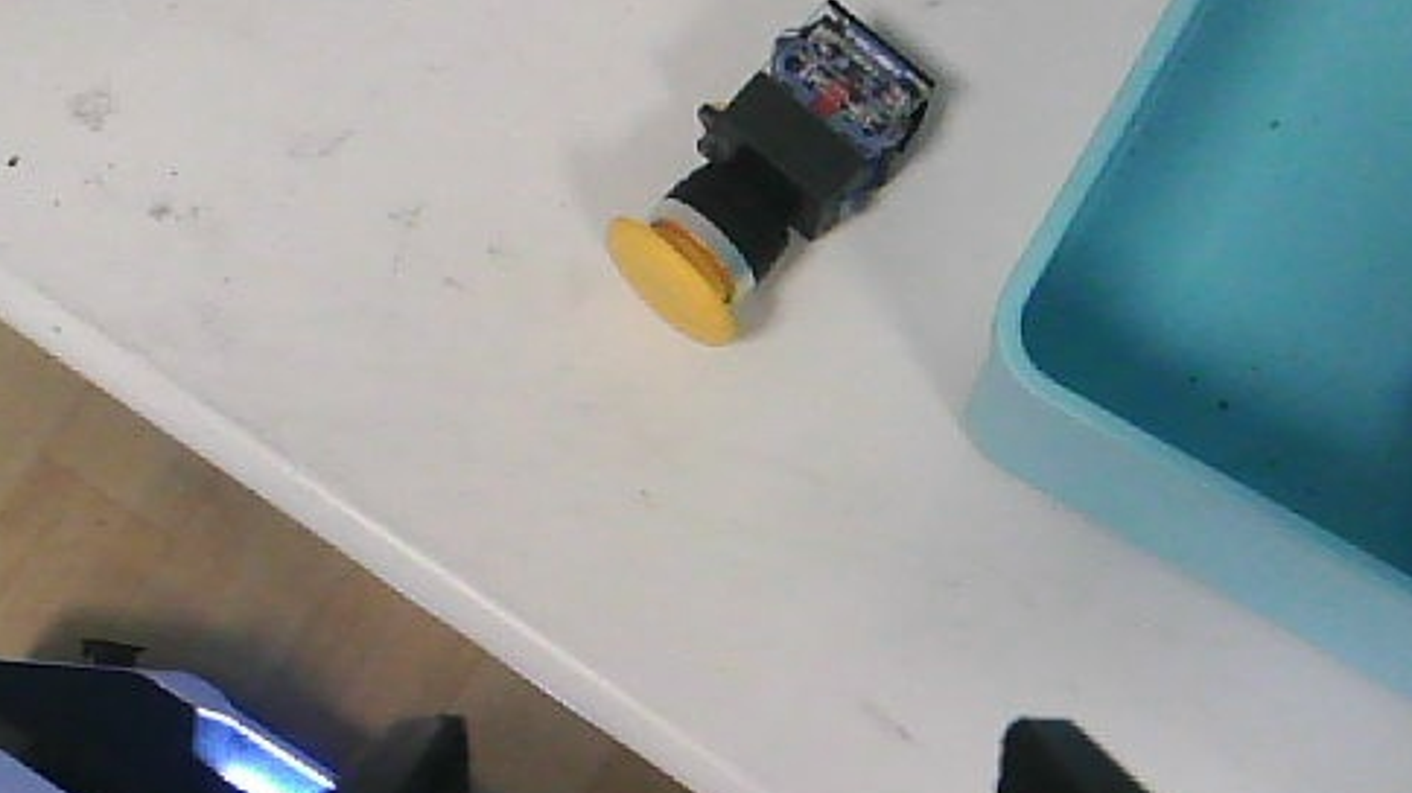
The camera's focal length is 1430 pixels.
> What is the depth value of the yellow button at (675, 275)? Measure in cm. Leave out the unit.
31.1
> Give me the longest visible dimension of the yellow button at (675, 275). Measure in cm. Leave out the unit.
3.5
